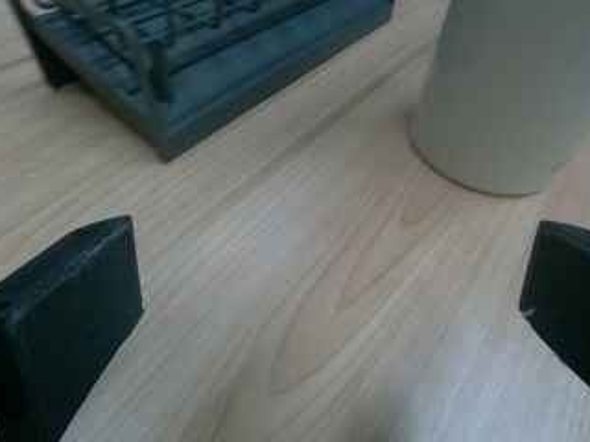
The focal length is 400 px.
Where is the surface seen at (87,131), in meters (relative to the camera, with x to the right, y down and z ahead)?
(-0.104, -0.045, 0.200)

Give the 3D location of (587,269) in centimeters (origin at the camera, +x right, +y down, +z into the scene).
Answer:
(5.3, 0.9, 7.2)

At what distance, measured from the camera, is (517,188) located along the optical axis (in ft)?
0.61

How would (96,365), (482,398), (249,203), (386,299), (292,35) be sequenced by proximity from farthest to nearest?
(292,35) → (249,203) → (386,299) → (482,398) → (96,365)

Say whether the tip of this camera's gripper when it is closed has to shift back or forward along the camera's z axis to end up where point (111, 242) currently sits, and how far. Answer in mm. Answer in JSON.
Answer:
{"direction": "back", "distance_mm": 38}

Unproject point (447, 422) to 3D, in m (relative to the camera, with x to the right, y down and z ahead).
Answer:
(0.047, 0.062, 0.122)

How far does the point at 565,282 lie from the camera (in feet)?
0.25

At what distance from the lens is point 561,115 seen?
0.523ft

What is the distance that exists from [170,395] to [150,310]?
0.03 metres

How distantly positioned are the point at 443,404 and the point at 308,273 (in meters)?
0.06

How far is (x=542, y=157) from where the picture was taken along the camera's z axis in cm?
17.5

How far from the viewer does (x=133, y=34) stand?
0.16 metres

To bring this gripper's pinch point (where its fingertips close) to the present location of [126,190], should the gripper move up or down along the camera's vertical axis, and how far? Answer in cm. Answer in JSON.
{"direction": "up", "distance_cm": 2.1}

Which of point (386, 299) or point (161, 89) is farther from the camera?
point (161, 89)

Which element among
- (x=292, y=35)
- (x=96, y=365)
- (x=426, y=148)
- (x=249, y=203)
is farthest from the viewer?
(x=292, y=35)

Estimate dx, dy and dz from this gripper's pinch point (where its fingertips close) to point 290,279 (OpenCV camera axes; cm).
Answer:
(-1.1, 1.5, 3.9)

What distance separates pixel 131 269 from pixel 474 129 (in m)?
0.15

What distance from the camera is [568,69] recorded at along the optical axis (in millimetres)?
146

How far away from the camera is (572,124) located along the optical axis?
16.4 centimetres

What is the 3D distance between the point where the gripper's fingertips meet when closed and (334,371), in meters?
0.04

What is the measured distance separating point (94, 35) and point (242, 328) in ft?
0.53

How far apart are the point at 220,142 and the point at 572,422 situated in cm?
18.0

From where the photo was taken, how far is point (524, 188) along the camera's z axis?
0.614 ft

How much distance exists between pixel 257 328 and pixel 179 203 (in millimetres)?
68

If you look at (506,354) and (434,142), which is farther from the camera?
(434,142)

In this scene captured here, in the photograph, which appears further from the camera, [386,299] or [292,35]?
[292,35]

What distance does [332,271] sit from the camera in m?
0.16
